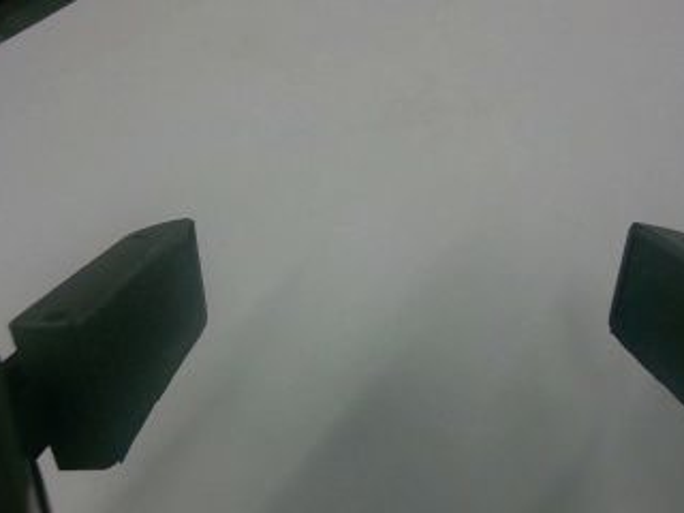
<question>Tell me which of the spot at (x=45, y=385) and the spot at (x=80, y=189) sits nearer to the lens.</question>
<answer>the spot at (x=45, y=385)</answer>
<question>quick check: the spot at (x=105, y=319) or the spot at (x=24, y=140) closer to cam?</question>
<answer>the spot at (x=105, y=319)</answer>
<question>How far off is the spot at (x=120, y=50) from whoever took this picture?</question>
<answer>300 millimeters</answer>
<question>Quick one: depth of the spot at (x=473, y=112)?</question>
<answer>185 millimeters</answer>
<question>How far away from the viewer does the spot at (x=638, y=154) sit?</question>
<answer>151 millimeters</answer>
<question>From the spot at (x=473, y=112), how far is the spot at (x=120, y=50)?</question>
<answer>234 millimeters</answer>
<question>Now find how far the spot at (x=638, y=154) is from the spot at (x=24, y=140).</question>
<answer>293 millimeters</answer>
